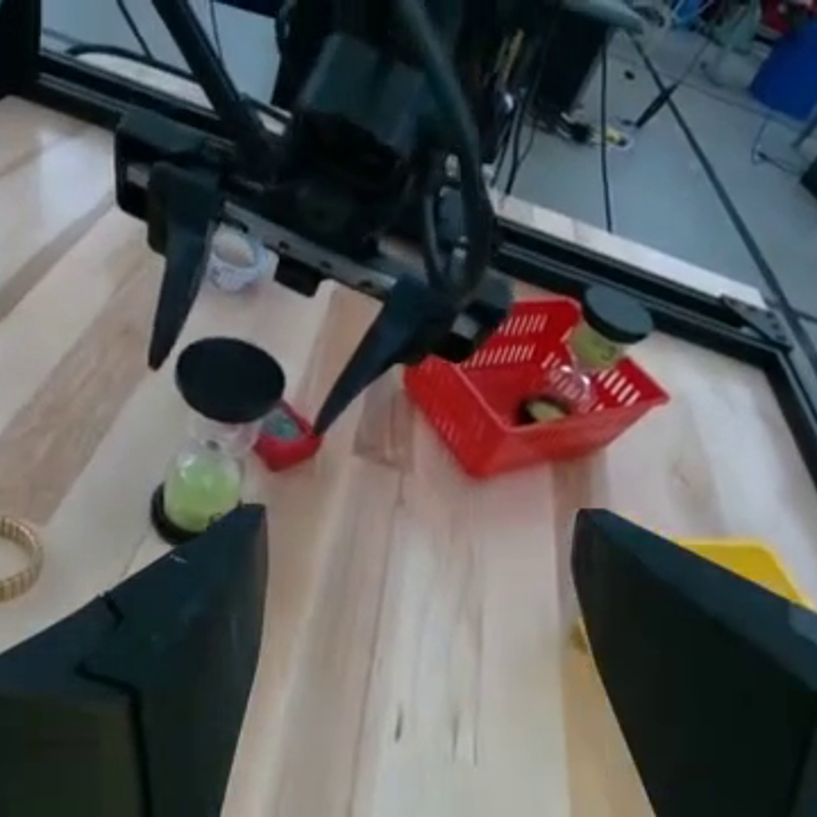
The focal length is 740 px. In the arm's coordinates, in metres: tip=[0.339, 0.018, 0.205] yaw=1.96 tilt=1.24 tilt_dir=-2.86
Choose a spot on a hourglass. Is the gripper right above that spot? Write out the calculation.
Hourglass: pixel (214, 436)
Where the gripper would land: below the picture
Error right in the picture ~ -0.028 m
Error up in the picture ~ 0.175 m
Picture right, in the arm's axes = (cos(yaw), sin(yaw)) = (cos(1.96), sin(1.96)) = (-0.379, 0.925)
Picture up, in the arm's axes = (-sin(yaw), cos(yaw)) = (-0.925, -0.379)
Move = error right * picture right + error up * picture up = -0.028 * (-0.379, 0.925) + 0.175 * (-0.925, -0.379) = (-0.151, -0.092) m
Target = tip + move = (0.339, 0.018) + (-0.151, -0.092) = (0.188, -0.074) m
Distance to move = sqrt((-0.151)**2 + (-0.092)**2) = 0.177 m
Lined up (within 0.02 m)? 0.177 >= 0.02, so no
